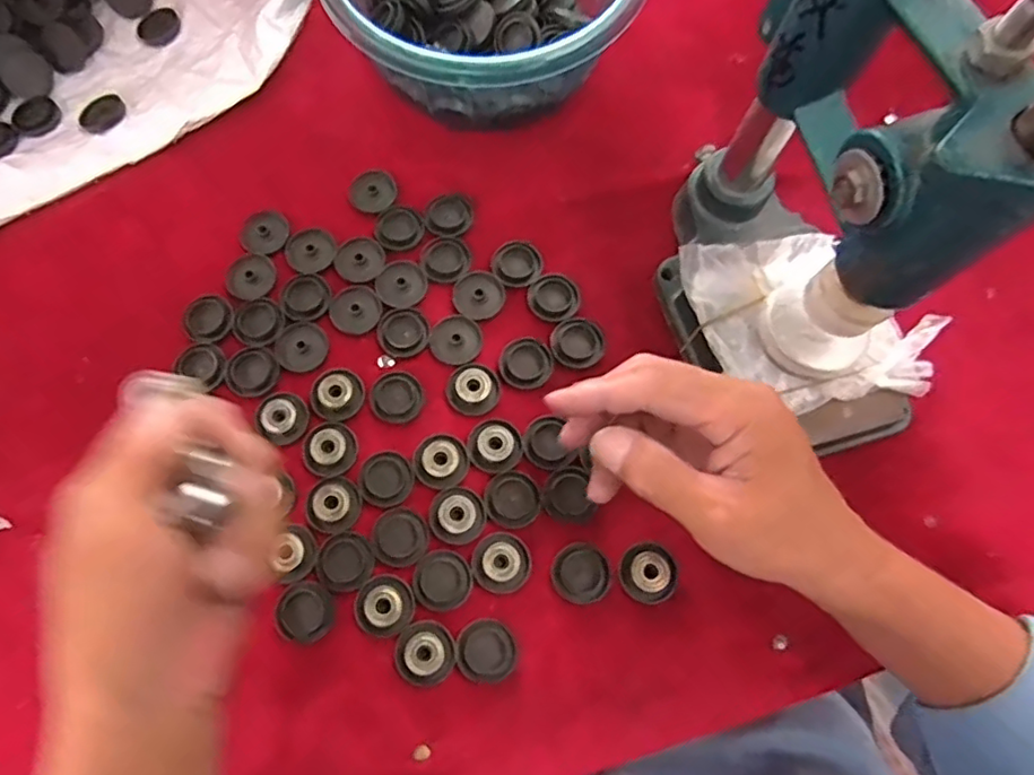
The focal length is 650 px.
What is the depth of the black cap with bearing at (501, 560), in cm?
37.2
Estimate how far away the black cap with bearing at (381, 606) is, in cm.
36.3
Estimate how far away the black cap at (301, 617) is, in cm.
37.0
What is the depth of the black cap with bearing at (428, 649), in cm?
35.6
